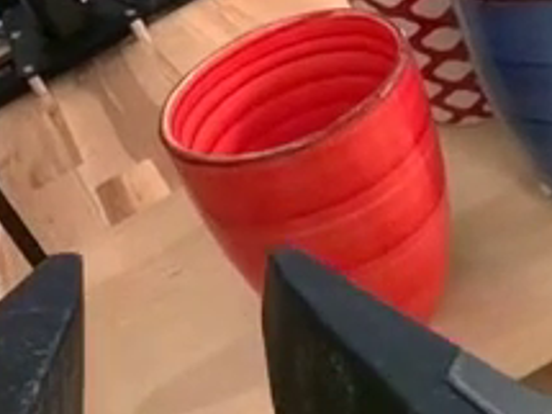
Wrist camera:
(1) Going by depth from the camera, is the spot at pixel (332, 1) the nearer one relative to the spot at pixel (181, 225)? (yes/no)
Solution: No.
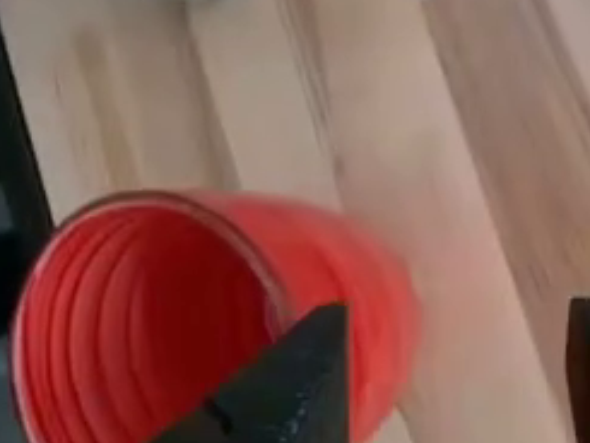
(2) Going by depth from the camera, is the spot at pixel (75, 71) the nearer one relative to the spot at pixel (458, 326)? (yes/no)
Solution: No.
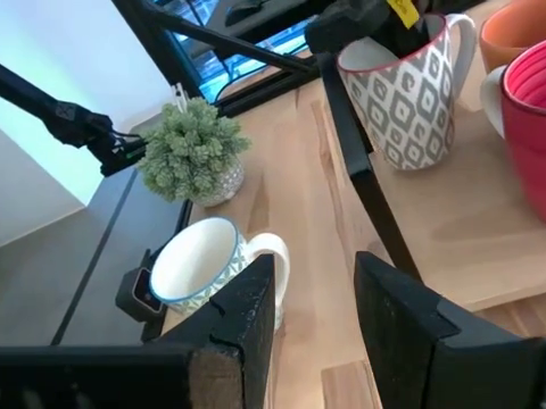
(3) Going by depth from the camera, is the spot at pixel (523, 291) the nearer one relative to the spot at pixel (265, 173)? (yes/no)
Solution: Yes.
